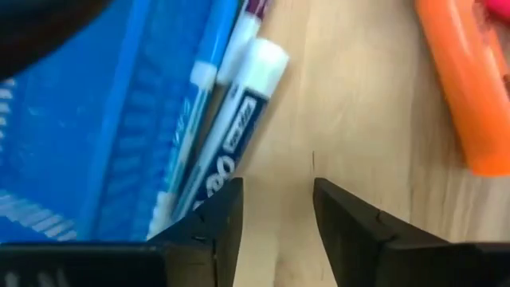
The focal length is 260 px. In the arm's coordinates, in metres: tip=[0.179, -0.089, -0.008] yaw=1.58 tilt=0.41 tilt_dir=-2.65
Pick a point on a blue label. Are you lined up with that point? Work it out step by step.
Blue label: pixel (235, 139)
Where the gripper would land: (281, 189)
Gap right in the picture: about -0.018 m
Gap up in the picture: about 0.021 m
Picture right, in the arm's axes = (cos(yaw), sin(yaw)) = (cos(1.58), sin(1.58)) = (-0.009, 1.000)
Picture up, in the arm's axes = (-sin(yaw), cos(yaw)) = (-1.000, -0.009)
Move = gap right * picture right + gap up * picture up = -0.018 * (-0.009, 1.000) + 0.021 * (-1.000, -0.009) = (-0.021, -0.018) m
Target = tip + move = (0.179, -0.089) + (-0.021, -0.018) = (0.158, -0.107) m
Distance to move = sqrt((-0.021)^2 + (-0.018)^2) = 0.028 m
Lined up (within 0.02 m)? 0.028 >= 0.02, so no
